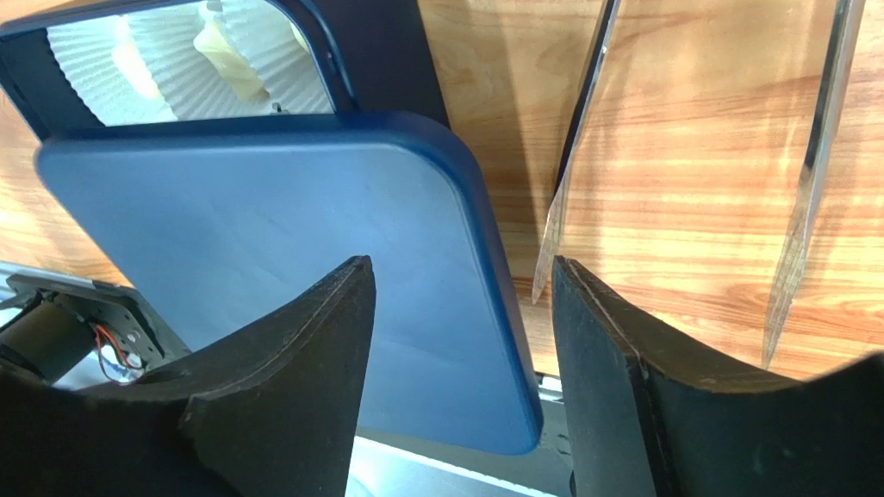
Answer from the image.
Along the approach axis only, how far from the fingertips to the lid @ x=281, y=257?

approximately 3.5 cm

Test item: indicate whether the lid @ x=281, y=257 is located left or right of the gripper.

left

